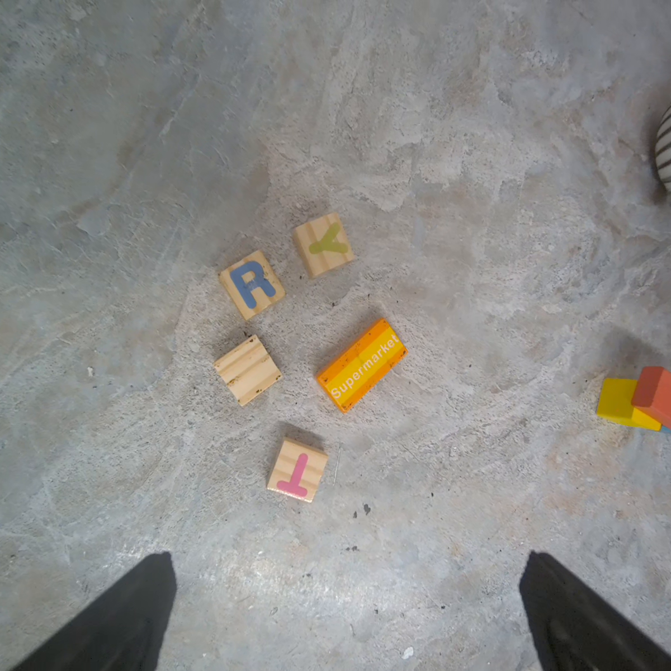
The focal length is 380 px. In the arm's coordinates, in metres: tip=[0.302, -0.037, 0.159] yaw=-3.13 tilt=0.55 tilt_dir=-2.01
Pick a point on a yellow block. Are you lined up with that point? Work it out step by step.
Yellow block: pixel (615, 397)
Going straight down, the gripper lands at: (285, 454)
Offset right in the image ≈ 0.257 m
Offset up in the image ≈ 0.028 m
Image right, in the arm's axes = (cos(yaw), sin(yaw)) = (cos(-3.13), sin(-3.13)) = (-1.000, -0.012)
Image up, in the arm's axes = (-sin(yaw), cos(yaw)) = (0.012, -1.000)
Move = offset right * image right + offset up * image up = 0.257 * (-1.000, -0.012) + 0.028 * (0.012, -1.000) = (-0.257, -0.031) m
New position = tip + move = (0.302, -0.037) + (-0.257, -0.031) = (0.045, -0.068) m
Distance to move = sqrt((-0.257)^2 + (-0.031)^2) = 0.259 m
Lined up (within 0.02 m)? 0.259 >= 0.02, so no
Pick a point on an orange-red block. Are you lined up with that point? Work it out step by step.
Orange-red block: pixel (664, 397)
Going straight down, the gripper lands at: (285, 454)
Offset right in the image ≈ 0.262 m
Offset up in the image ≈ 0.030 m
Image right, in the arm's axes = (cos(yaw), sin(yaw)) = (cos(-3.13), sin(-3.13)) = (-1.000, -0.012)
Image up, in the arm's axes = (-sin(yaw), cos(yaw)) = (0.012, -1.000)
Move = offset right * image right + offset up * image up = 0.262 * (-1.000, -0.012) + 0.030 * (0.012, -1.000) = (-0.262, -0.033) m
New position = tip + move = (0.302, -0.037) + (-0.262, -0.033) = (0.040, -0.070) m
Distance to move = sqrt((-0.262)^2 + (-0.033)^2) = 0.264 m
Lined up (within 0.02 m)? 0.264 >= 0.02, so no
